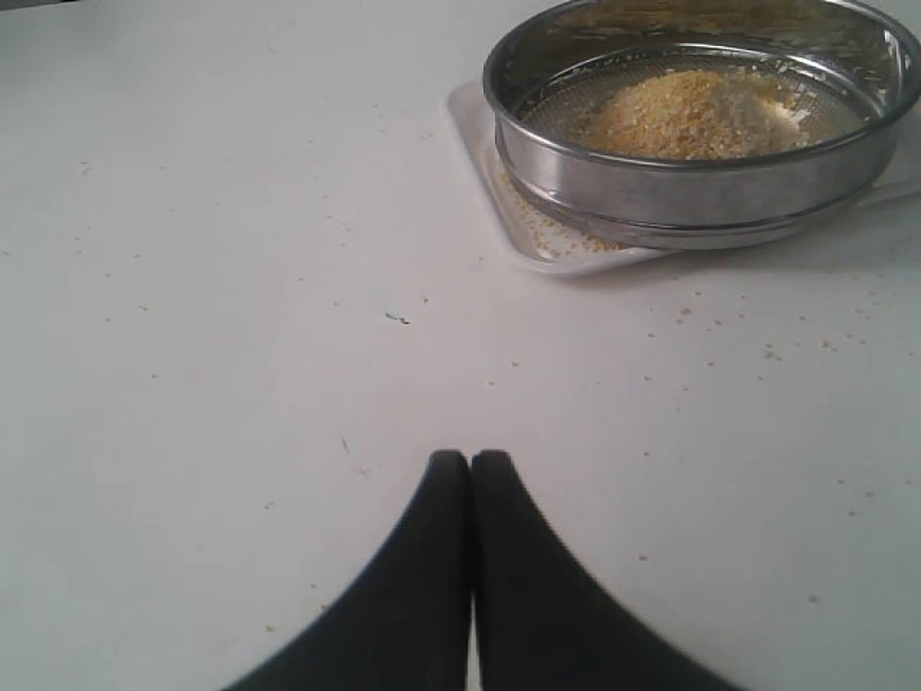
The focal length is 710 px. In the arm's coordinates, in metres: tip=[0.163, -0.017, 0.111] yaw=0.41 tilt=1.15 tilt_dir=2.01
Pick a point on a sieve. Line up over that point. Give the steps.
Sieve: at (692, 173)
Spot straight below the gripper: below the image
Error right in the image ≈ 0.089 m
Error up in the image ≈ 0.179 m
Image right, in the arm's axes = (cos(yaw), sin(yaw)) = (cos(0.41), sin(0.41)) = (0.917, 0.399)
Image up, in the arm's axes = (-sin(yaw), cos(yaw)) = (-0.399, 0.917)
Move = error right × image right + error up × image up = 0.089 × (0.917, 0.399) + 0.179 × (-0.399, 0.917) = (0.010, 0.200) m
Target = tip + move = (0.163, -0.017) + (0.010, 0.200) = (0.173, 0.183) m
Length of the move = √(0.010² + 0.200²) = 0.200 m
Lined up to begin with (within 0.02 m)? 0.200 ≥ 0.02, so no
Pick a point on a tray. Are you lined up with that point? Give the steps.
Tray: at (482, 173)
Spot straight below the gripper: below the image
Error right in the image ≈ 0.005 m
Error up in the image ≈ 0.273 m
Image right, in the arm's axes = (cos(yaw), sin(yaw)) = (cos(0.41), sin(0.41)) = (0.917, 0.399)
Image up, in the arm's axes = (-sin(yaw), cos(yaw)) = (-0.399, 0.917)
Move = error right × image right + error up × image up = 0.005 × (0.917, 0.399) + 0.273 × (-0.399, 0.917) = (-0.104, 0.252) m
Target = tip + move = (0.163, -0.017) + (-0.104, 0.252) = (0.059, 0.235) m
Length of the move = √((-0.104)² + 0.252²) = 0.273 m
Lined up (within 0.02 m)? 0.273 ≥ 0.02, so no
